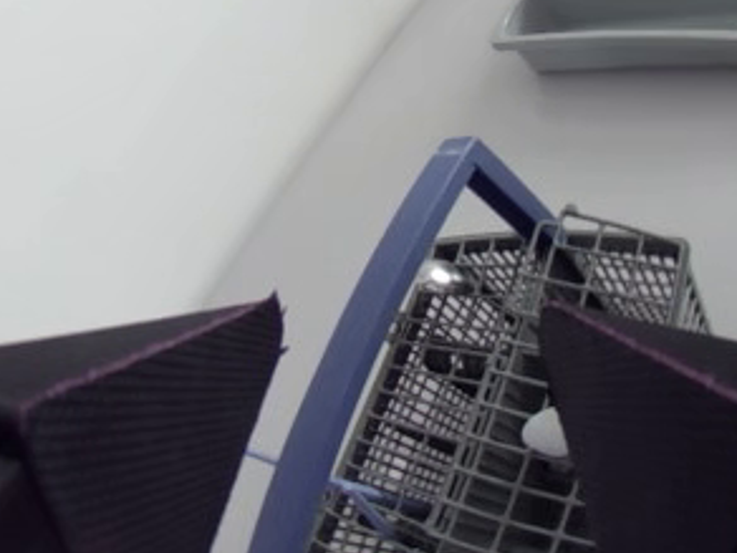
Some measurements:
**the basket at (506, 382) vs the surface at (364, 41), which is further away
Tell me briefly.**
The surface at (364, 41) is further away.

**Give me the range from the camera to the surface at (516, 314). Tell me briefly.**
It's about 261 mm away.

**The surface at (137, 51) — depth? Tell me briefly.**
Somewhere near 573 mm.

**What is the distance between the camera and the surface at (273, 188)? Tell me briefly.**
Approximately 728 mm.

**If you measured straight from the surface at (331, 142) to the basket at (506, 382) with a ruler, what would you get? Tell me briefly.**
Just about 511 mm.

